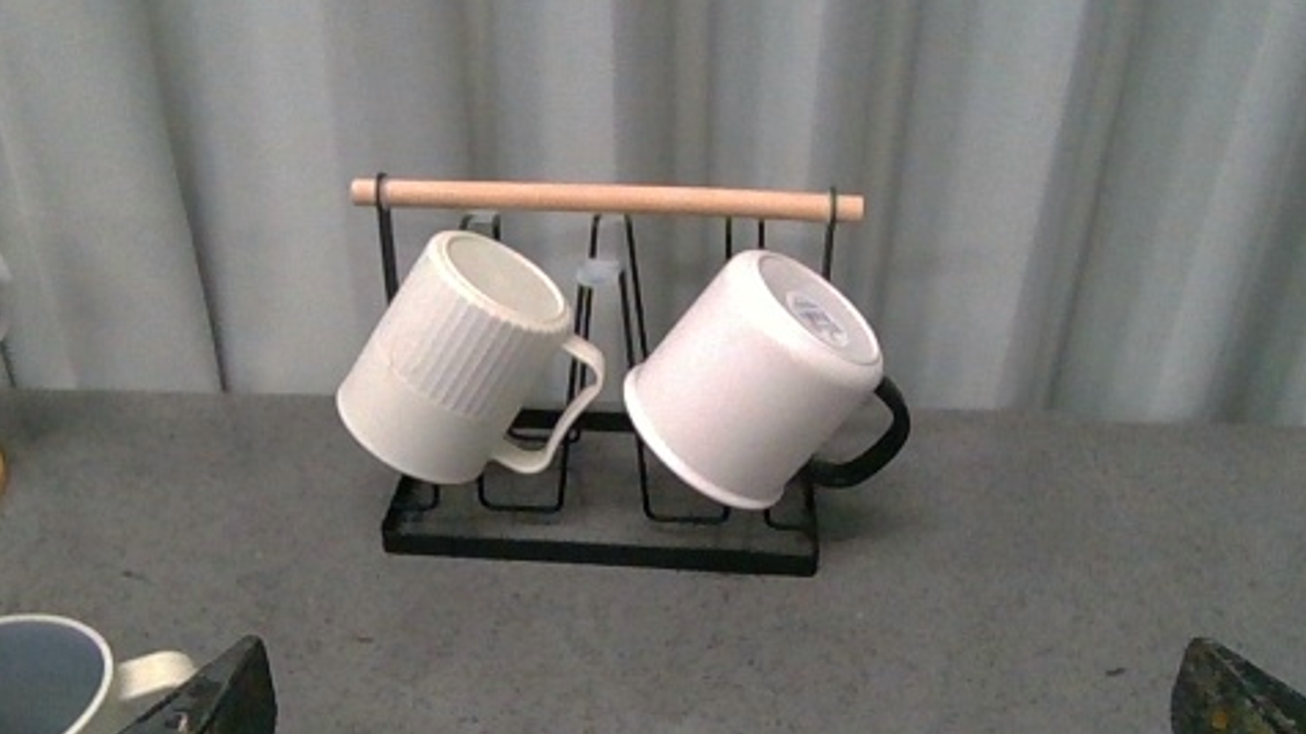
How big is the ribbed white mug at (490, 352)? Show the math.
Real span ~ 11.6 cm
Edges: (413, 477), (541, 272)
Apparent span = sqrt((541 - 413)**2 + (477 - 272)**2) = 242 px
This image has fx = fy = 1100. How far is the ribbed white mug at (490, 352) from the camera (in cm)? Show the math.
Distance from the camera = focal length * real span / apparent span = 1100 * 11.6 / 242 = 52.7 cm
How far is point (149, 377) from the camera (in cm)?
71.8
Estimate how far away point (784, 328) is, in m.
0.461
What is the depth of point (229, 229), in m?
0.676
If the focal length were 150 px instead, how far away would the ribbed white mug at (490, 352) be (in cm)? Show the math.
Distance from the camera = focal length * real span / apparent span = 150 * 11.6 / 242 = 7.2 cm
